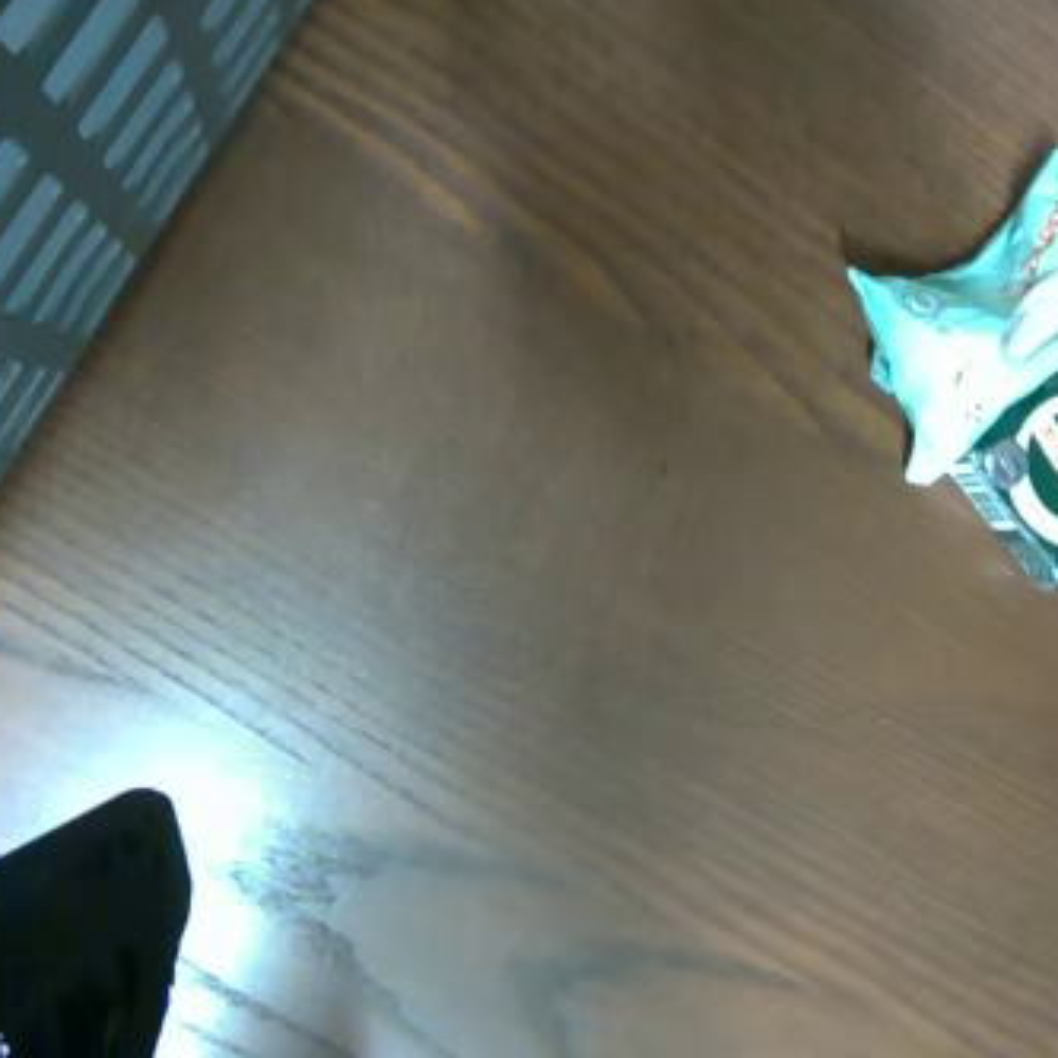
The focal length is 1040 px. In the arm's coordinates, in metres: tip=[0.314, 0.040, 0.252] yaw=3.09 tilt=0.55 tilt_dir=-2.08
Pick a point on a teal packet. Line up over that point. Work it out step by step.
Teal packet: pixel (980, 325)
Spot straight below the gripper: (465, 611)
Gap right in the picture ~ 0.166 m
Gap up in the picture ~ 0.099 m
Picture right, in the arm's axes = (cos(yaw), sin(yaw)) = (cos(3.09), sin(3.09)) = (-0.999, 0.052)
Picture up, in the arm's axes = (-sin(yaw), cos(yaw)) = (-0.052, -0.999)
Move = gap right * picture right + gap up * picture up = 0.166 * (-0.999, 0.052) + 0.099 * (-0.052, -0.999) = (-0.171, -0.090) m
Goal = tip + move = (0.314, 0.040) + (-0.171, -0.090) = (0.143, -0.050) m
Length of the move = sqrt((-0.171)**2 + (-0.090)**2) = 0.193 m
Already lined up (within 0.02 m)? 0.193 >= 0.02, so no
